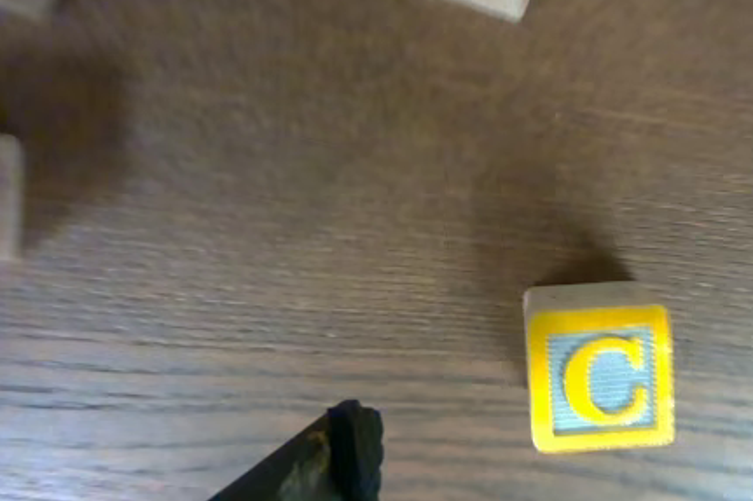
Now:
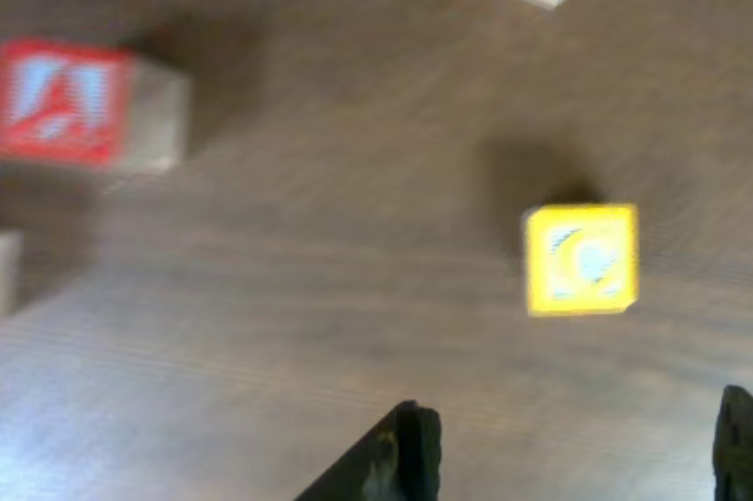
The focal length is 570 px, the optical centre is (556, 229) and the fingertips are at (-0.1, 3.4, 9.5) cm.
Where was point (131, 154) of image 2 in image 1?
out of view
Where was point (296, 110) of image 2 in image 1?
[172, 176]
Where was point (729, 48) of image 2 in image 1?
out of view
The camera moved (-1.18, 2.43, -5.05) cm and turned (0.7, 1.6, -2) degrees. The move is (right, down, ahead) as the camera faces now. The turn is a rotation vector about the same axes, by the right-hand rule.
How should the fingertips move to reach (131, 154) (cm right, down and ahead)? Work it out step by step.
Same point in image 1: out of view, so can't triangulate
Depth by eye ≈ 16.0 cm
Right of the camera ≈ -12.1 cm
Down from the camera ≈ -2.1 cm
From the fingertips = (right, down, depth) − fingertips = (-12.1, -2.1, 16.0) − (-0.1, 3.4, 9.5) = (-12.0, -5.5, 6.5) cm
Is that point where the fingertips would close? no
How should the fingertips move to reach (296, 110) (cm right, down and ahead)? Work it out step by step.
Same point in image 1: (172, 176)
Lens distortion: small
Without the rotation = (172, 176) rotated by (-0.7, -1.6, 2) degrees = (151, 168)
Shift in x = 151 − 296 = -145 px
Pixels from centre = 151 − 556 = -405 px
Depth = (focal length × move right − pixels from centre × move ahead) / shift = (570 × (-1.18) − (-405) × (-5.05)) / (-145) = (-672.6 − 2045.25) / (-145) = -2717.85 / (-145) = 18.7 cm
Right of the camera = (x − centre x) × depth / focal length = (296 − 556) × 18.7 / 570 = -8.5 cm
Down from the camera = (y − centre y) × depth / focal length = (110 − 229) × 18.7 / 570 = -3.9 cm
From the fingertips = (right, down, depth) − fingertips = (-8.5, -3.9, 18.7) − (-0.1, 3.4, 9.5) = (-8.4, -7.3, 9.2) cm
Is that point where the fingertips would close? no
